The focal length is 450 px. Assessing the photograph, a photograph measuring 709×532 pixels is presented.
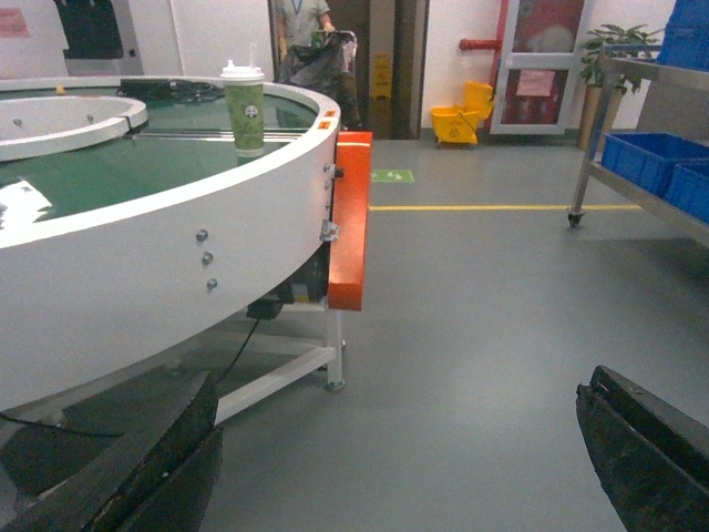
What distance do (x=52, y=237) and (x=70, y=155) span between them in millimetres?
570

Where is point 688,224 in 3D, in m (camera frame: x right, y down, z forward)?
(1.262, -0.207, 1.740)

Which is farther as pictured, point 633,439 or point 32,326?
point 32,326

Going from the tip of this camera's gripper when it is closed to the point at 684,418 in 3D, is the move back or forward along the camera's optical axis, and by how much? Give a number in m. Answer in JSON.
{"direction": "back", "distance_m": 0.023}

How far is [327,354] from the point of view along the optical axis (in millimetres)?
1389

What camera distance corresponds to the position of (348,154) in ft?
3.494

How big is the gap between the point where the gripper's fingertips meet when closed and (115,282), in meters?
0.635

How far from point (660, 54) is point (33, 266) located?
255.4 cm

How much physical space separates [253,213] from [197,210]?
113 mm

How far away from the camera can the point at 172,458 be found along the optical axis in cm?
8.0

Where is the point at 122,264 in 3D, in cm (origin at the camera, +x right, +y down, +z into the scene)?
(-33.8, -1.8, 62.4)

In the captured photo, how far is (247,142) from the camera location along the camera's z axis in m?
0.977

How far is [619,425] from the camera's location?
0.088 meters

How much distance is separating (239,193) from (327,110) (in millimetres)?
622

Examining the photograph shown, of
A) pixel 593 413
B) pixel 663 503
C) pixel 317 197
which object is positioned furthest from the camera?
pixel 317 197

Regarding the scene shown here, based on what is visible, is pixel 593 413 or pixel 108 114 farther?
pixel 108 114

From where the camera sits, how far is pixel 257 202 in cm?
78.3

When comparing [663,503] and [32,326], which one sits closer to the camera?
[663,503]

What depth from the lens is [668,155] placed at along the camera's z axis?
88.19 inches

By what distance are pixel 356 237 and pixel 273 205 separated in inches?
11.65

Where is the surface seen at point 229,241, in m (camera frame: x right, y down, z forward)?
(-0.226, -0.061, 0.752)

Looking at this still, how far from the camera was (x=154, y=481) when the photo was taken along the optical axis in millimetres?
74

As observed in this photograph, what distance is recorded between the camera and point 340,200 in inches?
42.39

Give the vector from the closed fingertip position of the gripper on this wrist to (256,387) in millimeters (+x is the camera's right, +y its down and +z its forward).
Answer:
(-311, 286, 1154)

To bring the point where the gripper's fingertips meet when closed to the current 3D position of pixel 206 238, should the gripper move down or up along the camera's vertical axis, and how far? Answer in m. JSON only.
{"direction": "up", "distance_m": 0.084}

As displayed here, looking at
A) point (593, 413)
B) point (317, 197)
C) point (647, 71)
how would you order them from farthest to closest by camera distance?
point (647, 71)
point (317, 197)
point (593, 413)

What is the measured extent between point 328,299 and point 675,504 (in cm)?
103.2
